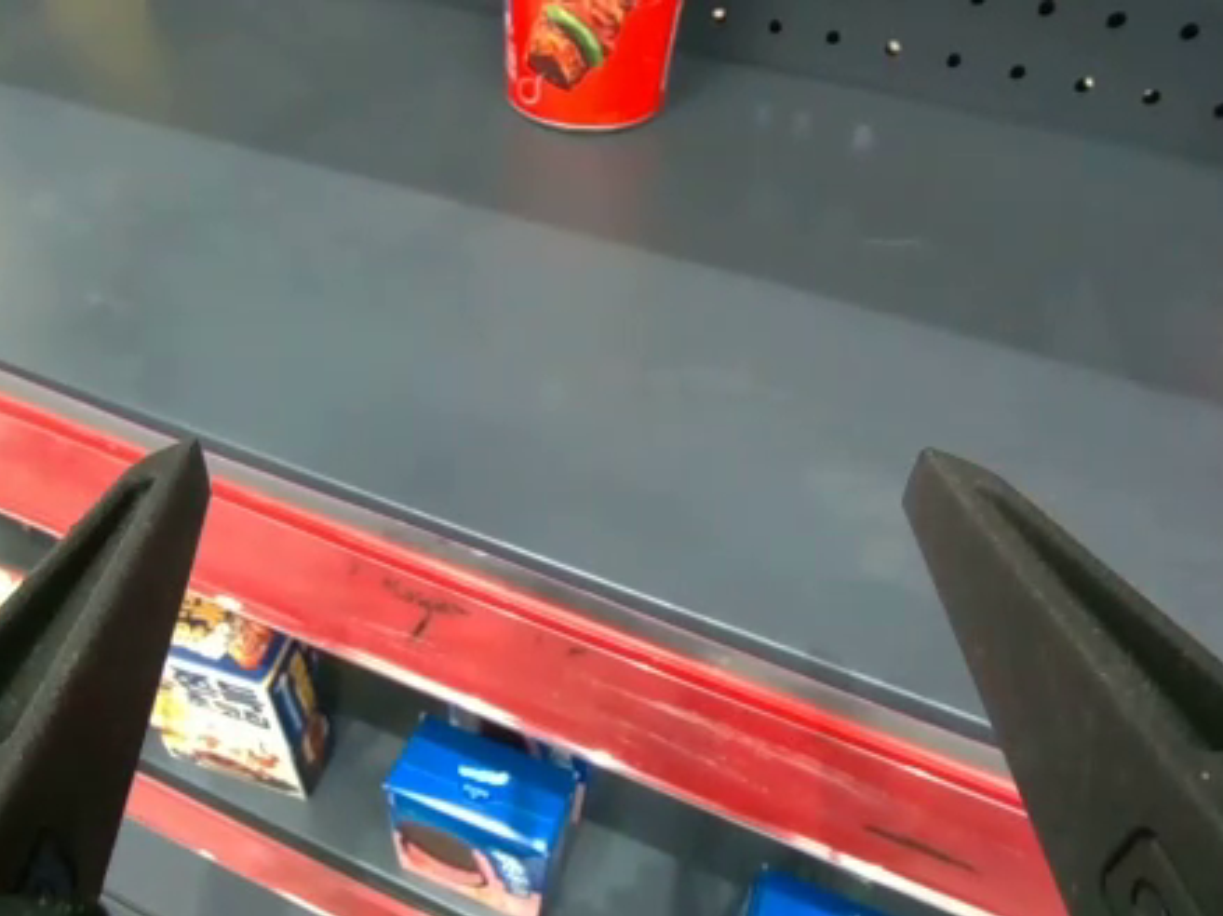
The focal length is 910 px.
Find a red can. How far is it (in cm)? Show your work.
Pixel: (587, 43)
Edge pixels: (506, 65), (668, 65)
Span in pixels = 668 - 506 = 162 px
True span: about 6.7 cm
Depth = focal length * true span / span in pixels = 910 * 6.7 / 162 = 37.6 cm
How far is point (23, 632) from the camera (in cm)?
8.7
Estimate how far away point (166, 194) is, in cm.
34.5
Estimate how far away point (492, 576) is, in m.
0.247
